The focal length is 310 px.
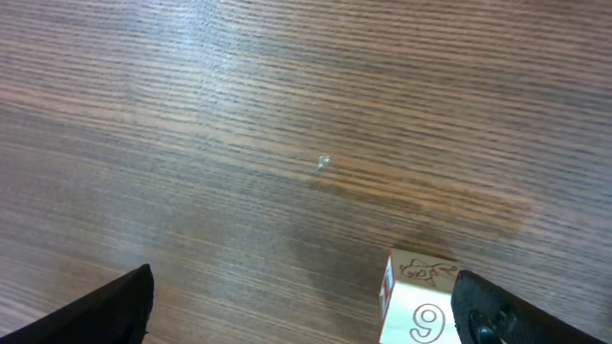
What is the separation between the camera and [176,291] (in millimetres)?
178

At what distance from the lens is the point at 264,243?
15.8 cm

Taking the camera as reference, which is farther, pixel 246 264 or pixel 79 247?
pixel 79 247

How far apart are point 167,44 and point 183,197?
7.6 centimetres

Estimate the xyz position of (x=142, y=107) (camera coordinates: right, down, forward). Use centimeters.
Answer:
(-8.2, -3.2, 15.7)

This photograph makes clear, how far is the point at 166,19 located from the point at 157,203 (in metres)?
0.093

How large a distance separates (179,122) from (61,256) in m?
0.124

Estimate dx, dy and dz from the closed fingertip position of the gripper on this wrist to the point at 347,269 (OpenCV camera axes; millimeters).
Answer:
(22, 13, 57)

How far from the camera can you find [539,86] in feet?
0.385

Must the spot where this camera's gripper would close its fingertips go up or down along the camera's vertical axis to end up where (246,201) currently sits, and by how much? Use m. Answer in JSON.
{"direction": "up", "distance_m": 0.020}

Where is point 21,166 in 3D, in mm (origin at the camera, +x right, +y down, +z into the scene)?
(-168, -3, 184)

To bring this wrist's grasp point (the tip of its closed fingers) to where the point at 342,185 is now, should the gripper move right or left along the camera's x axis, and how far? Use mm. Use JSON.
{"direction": "right", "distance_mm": 18}

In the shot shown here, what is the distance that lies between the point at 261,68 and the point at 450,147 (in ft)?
0.292

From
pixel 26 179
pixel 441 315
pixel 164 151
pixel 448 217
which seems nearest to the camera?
pixel 441 315

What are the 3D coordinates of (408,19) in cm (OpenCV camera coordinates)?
(4.2, -6.0, 12.3)

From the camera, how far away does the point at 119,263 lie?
0.601 ft

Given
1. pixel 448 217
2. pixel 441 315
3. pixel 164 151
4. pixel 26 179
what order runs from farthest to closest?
pixel 26 179
pixel 164 151
pixel 448 217
pixel 441 315

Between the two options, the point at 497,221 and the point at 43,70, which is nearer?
the point at 497,221

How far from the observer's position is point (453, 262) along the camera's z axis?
137 millimetres

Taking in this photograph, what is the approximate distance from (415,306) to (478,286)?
4.0 centimetres

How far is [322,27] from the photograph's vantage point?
13.0cm

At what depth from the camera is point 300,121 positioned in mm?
141

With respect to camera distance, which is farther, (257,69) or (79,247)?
(79,247)

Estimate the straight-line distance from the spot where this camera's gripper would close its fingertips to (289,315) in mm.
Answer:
82

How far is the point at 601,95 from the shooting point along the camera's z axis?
0.114m

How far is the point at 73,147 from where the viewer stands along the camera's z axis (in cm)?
17.2

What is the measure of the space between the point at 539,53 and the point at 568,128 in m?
0.031
